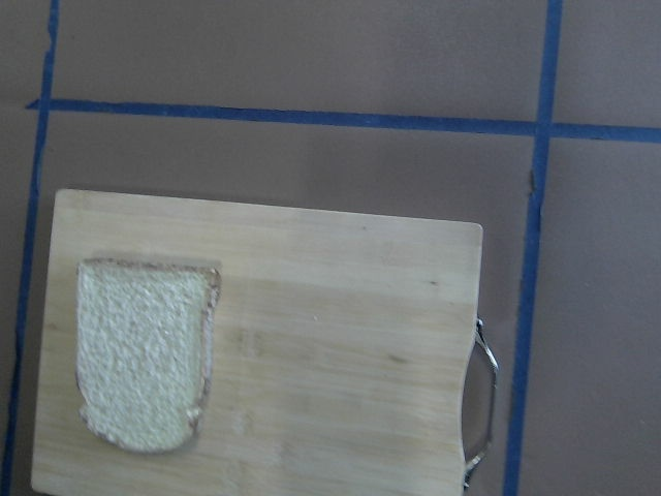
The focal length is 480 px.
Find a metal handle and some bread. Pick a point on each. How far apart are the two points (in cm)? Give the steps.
Metal handle: pixel (480, 341), depth ≈ 33.6 cm
Bread: pixel (146, 314), depth ≈ 35.8 cm
Offset in the image plane ≈ 24.5 cm
Depth offset = 35.8 - 33.6 = 2.2 cm
Straight-line distance = sqrt(offset in the image plane^2 + depth offset^2) = sqrt(24.5^2 + 2.2^2) = 24.6 cm
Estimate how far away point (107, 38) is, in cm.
40.4
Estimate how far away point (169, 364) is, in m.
0.36
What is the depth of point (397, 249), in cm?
34.1
